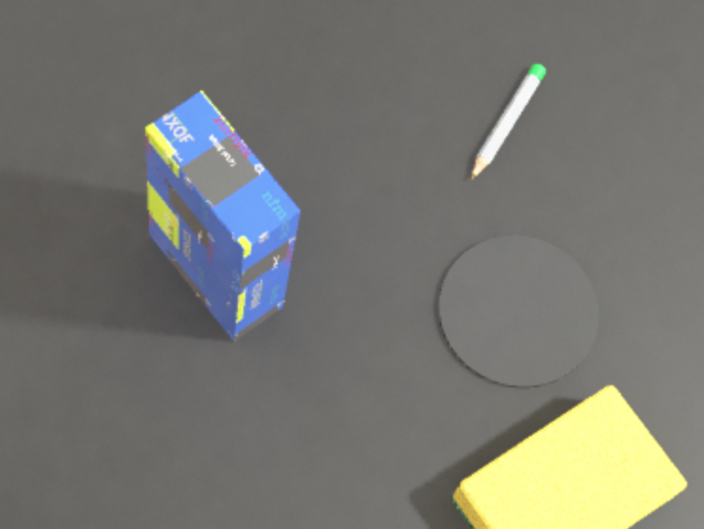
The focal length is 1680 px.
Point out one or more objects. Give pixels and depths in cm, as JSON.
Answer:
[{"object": "box", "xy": [219, 216], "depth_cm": 90.9}, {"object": "pencil", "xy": [508, 118], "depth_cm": 111.7}, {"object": "sponge", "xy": [567, 490], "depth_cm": 100.5}]

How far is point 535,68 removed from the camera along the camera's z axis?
3.712 ft

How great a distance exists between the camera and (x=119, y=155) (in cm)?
109.1

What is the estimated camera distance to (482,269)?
1.08 metres

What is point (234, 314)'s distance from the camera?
1008 mm

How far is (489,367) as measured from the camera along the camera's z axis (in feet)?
3.48

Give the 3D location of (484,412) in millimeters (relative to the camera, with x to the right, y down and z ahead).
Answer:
(81, 92, 1054)

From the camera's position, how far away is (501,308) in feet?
3.53

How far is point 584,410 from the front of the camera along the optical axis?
102.4cm

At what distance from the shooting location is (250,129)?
43.56 inches

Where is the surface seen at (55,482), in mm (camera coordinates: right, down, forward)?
(-180, 133, 1011)
